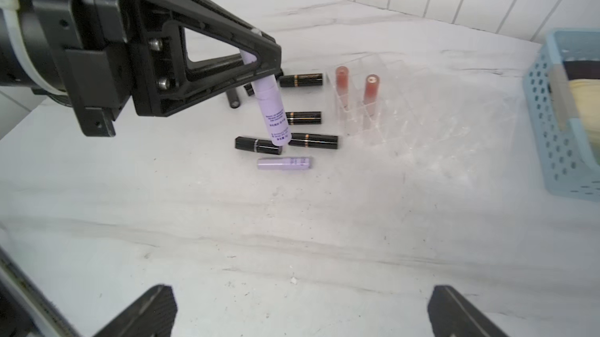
Q: Horizontal and vertical move so the jaws point at the lavender lipstick at (x=271, y=112)?
A: left: 0.027m, up: 0.011m
